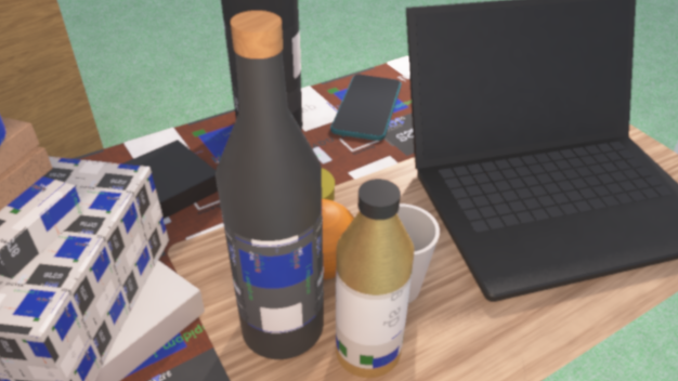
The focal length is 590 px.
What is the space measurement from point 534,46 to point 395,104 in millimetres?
219

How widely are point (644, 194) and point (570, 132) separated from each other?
0.12 metres

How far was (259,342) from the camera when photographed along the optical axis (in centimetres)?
51.5

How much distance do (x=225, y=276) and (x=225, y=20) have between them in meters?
0.29

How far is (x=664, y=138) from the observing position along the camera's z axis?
224.3 centimetres

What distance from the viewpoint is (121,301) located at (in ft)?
1.67

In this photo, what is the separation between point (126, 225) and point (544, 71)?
1.694ft

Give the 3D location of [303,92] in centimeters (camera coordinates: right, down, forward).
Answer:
(-5.1, -14.4, 86.6)

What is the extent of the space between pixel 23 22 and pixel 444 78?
1.47 m

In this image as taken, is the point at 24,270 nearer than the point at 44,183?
Yes

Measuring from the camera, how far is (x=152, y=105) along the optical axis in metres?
2.37

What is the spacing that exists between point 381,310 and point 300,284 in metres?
0.07

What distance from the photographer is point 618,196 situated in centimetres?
67.5

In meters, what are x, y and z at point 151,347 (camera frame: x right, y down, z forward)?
(-0.162, 0.137, 0.526)

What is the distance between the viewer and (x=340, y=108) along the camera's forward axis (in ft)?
2.69

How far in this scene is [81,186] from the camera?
51.0 centimetres

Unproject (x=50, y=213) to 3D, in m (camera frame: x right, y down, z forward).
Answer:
(-0.212, 0.017, 0.452)

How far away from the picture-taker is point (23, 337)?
1.318 ft

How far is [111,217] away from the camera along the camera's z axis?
483 mm
